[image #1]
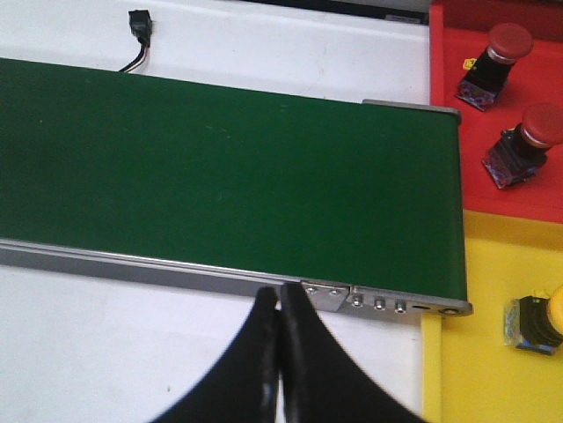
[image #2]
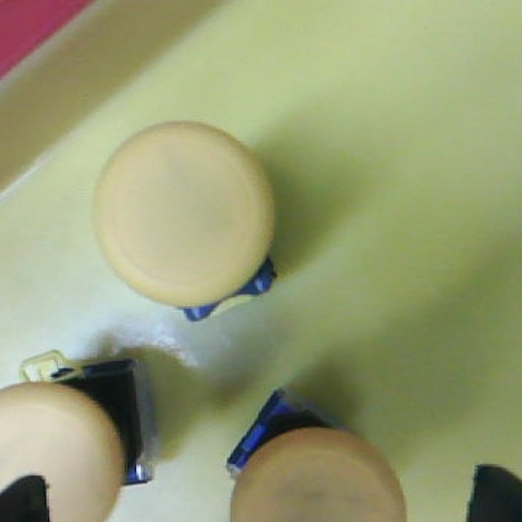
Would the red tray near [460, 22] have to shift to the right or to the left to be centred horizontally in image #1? left
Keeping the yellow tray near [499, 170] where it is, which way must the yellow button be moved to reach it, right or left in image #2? right
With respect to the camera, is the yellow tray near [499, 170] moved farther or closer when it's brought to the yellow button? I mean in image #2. closer
